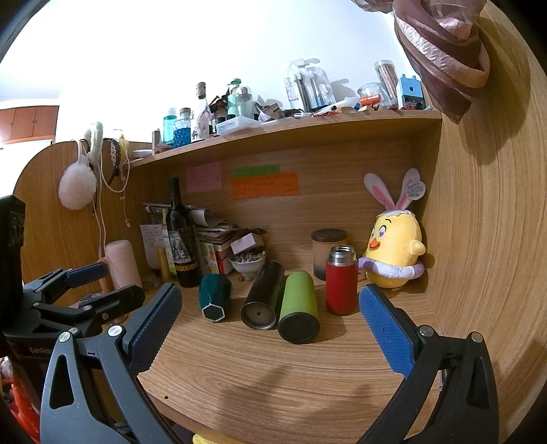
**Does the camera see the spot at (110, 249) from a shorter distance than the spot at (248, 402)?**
No

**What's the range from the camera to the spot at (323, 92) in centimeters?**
The camera is separated from the spot at (323, 92) by 44.6 cm.

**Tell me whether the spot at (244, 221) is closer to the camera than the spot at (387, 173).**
No

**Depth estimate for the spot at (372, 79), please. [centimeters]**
The distance from the camera to the spot at (372, 79) comes out to 43.6 cm.

